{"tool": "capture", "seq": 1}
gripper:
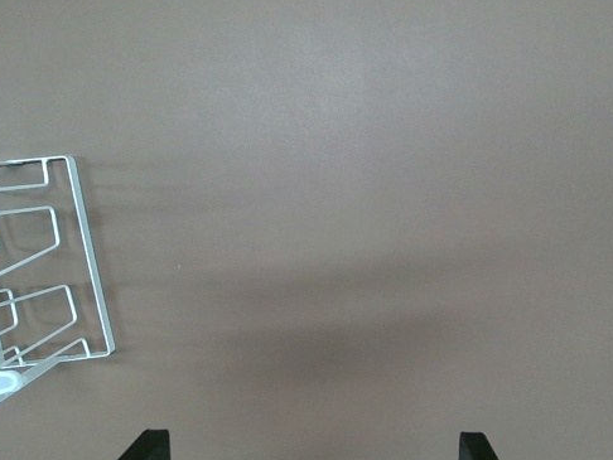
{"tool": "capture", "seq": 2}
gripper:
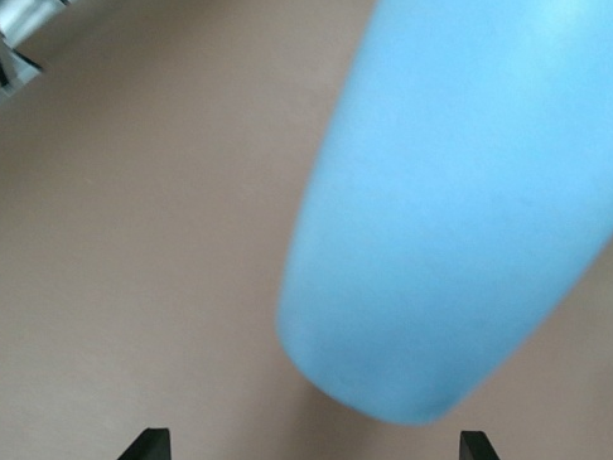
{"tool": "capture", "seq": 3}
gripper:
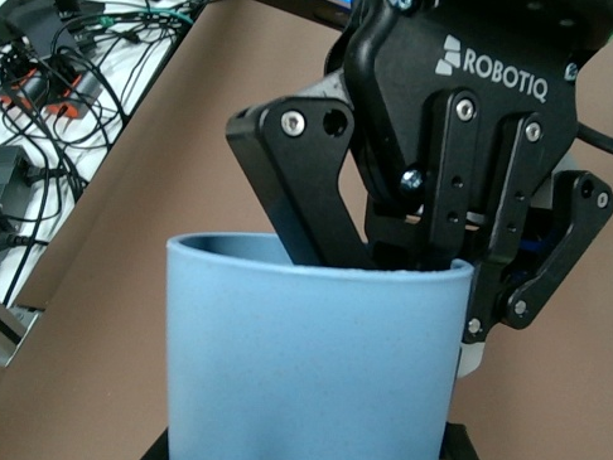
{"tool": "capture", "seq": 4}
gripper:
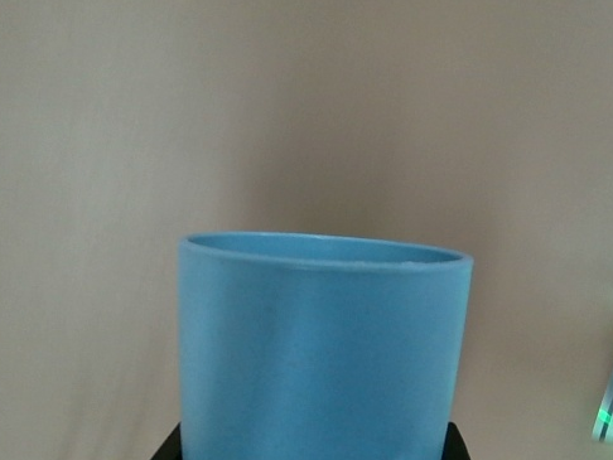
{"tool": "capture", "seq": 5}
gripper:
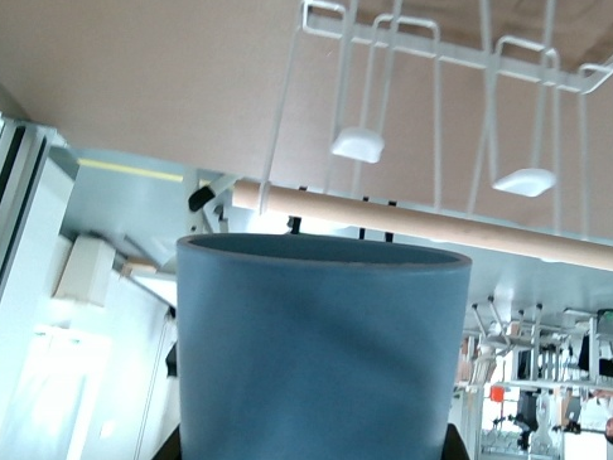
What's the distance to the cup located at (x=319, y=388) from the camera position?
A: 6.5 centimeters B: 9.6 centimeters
B
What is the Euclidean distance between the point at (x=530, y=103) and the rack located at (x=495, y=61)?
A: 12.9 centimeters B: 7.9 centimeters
B
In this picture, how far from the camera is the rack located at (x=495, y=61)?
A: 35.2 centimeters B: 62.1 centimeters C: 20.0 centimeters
A
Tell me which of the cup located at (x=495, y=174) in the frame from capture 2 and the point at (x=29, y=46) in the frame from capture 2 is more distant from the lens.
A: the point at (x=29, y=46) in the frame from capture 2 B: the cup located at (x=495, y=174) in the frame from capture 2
A
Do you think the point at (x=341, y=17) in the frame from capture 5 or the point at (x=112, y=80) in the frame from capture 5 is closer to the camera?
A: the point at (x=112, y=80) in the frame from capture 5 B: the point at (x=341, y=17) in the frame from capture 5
B
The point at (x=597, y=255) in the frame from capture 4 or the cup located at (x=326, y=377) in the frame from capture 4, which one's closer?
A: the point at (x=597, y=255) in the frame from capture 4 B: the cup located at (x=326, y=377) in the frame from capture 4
B
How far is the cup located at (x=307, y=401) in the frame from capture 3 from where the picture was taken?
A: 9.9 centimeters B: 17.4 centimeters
A
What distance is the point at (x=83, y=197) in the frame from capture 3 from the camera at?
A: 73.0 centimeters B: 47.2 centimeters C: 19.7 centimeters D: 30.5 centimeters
A
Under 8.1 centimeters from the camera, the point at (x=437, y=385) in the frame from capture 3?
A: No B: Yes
A
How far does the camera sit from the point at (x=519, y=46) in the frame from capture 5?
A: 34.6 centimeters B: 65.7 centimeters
A
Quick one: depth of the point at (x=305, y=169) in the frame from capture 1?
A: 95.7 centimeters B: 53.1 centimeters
B
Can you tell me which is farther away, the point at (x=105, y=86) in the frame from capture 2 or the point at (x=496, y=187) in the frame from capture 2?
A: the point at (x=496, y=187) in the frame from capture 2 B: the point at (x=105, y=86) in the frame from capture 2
B
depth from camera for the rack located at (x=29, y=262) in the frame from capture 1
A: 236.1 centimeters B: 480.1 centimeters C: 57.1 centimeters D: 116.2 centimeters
C
